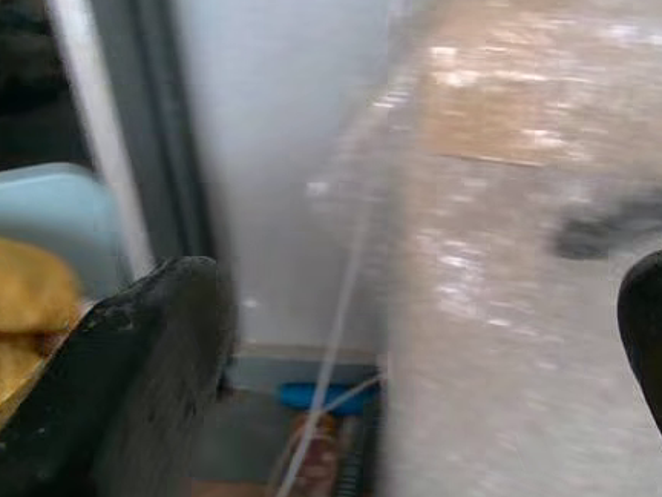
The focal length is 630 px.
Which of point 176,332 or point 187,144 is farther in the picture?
point 187,144

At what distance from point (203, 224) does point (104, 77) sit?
0.777 feet

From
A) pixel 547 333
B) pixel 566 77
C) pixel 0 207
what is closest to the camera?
pixel 566 77

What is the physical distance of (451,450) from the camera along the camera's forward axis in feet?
0.97

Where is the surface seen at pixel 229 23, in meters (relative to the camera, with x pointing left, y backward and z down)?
(0.125, -0.788, -0.279)

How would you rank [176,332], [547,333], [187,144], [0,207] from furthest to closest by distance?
[187,144]
[0,207]
[547,333]
[176,332]

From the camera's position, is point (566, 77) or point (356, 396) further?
point (356, 396)

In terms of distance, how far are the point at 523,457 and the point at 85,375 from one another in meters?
0.25

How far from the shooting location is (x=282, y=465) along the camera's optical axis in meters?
0.93

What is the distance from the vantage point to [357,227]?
269 mm

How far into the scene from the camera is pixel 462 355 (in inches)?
10.40

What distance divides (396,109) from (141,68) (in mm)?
634

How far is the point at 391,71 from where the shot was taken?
0.24 metres

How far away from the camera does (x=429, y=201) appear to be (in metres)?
0.24

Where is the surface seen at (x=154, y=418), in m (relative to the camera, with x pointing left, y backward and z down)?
(0.020, -0.072, 0.019)

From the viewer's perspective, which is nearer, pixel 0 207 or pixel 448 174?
pixel 448 174

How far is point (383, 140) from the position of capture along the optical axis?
9.49 inches

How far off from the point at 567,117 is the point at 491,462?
16.5 centimetres

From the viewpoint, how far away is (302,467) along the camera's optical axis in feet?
3.00

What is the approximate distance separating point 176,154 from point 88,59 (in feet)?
0.64

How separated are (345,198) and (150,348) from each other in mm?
194

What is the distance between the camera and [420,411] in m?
0.30

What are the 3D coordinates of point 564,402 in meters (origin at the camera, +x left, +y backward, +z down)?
(-0.099, -0.253, 0.065)
